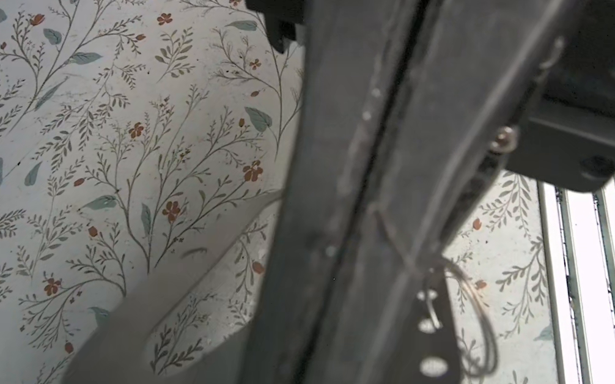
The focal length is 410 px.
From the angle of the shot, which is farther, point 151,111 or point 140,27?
point 140,27

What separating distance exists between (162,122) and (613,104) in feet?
1.303

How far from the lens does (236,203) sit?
37.7cm

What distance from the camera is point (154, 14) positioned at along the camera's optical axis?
0.465 meters

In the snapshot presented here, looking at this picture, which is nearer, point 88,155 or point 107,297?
point 107,297

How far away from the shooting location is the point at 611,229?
1.009ft

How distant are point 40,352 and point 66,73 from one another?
0.252 metres

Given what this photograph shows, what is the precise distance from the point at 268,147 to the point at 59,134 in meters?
0.209

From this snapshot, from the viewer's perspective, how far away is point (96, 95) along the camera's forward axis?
1.453ft

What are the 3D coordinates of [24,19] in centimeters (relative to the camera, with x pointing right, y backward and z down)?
(-31.8, -49.7, -18.7)

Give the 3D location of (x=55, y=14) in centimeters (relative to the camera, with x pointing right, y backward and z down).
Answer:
(-28.2, -49.0, -19.1)

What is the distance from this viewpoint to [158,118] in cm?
42.0

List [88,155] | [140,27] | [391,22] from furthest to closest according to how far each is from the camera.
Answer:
[140,27] → [88,155] → [391,22]

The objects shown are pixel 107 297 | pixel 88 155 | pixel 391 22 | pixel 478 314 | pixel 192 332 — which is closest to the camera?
pixel 391 22

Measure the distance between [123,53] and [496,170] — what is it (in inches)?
18.02

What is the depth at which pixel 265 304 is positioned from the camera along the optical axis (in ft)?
0.156

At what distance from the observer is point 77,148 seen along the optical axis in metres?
0.426

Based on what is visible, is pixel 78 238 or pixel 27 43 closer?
pixel 78 238

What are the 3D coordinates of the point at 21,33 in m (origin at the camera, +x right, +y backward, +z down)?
(-0.315, -0.489, -0.169)

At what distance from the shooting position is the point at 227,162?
0.392 meters

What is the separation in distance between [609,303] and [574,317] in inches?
1.10

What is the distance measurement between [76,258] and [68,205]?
4.9cm

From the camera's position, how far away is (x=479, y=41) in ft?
0.153
